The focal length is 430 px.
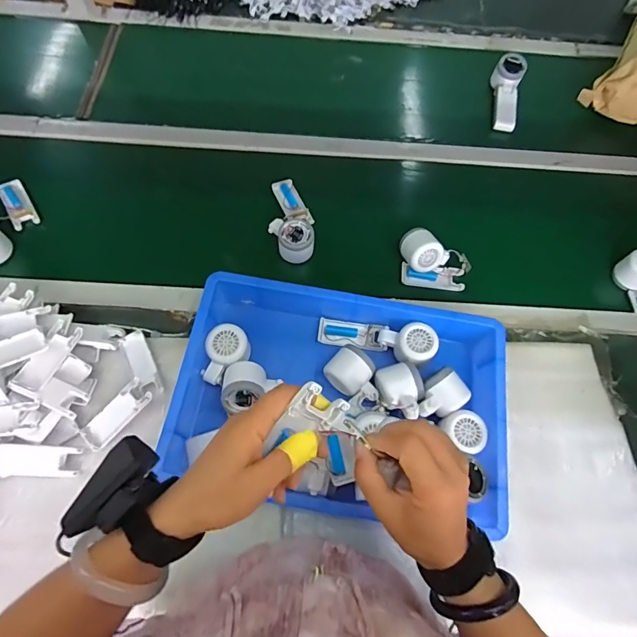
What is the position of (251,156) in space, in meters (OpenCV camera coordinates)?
(-0.129, -0.315, 0.826)

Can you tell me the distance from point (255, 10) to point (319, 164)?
0.45 meters

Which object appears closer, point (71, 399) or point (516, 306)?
point (71, 399)

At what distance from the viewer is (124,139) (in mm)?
812

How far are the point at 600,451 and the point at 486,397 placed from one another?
0.18 m

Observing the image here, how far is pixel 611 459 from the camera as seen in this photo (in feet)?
1.97

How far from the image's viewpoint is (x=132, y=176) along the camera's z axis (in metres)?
0.80

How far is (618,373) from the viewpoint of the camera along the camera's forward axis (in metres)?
0.67

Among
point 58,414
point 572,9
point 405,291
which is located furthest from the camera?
point 572,9

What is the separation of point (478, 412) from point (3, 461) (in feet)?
2.10

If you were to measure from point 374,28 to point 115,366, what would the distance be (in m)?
0.91

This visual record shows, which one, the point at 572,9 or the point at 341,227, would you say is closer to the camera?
the point at 341,227

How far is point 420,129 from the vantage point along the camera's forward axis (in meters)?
0.90

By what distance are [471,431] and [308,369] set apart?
0.24 m

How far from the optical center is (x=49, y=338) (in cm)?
60.4

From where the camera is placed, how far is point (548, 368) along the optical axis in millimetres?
654

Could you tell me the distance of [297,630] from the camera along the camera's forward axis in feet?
0.97

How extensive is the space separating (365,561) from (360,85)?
0.87m

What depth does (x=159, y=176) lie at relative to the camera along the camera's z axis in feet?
2.64

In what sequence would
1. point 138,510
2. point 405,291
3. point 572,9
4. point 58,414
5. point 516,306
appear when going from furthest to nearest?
point 572,9, point 405,291, point 516,306, point 58,414, point 138,510

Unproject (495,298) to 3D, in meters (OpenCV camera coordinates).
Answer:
(0.289, -0.033, 0.698)

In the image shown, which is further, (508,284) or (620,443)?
(508,284)

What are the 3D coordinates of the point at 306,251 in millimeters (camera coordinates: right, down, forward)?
(-20, -110, 701)
